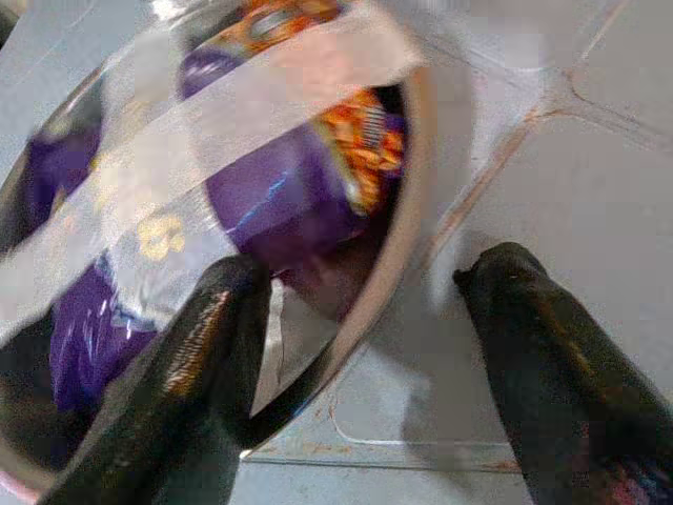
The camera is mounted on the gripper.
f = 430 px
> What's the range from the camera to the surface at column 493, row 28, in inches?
approximately 5.2 in
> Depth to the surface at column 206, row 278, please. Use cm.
approximately 8.3 cm
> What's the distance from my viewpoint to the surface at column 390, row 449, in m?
approximately 0.093 m
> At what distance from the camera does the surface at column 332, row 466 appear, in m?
approximately 0.097 m
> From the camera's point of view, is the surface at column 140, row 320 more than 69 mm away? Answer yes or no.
yes
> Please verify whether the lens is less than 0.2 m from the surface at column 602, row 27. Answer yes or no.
yes
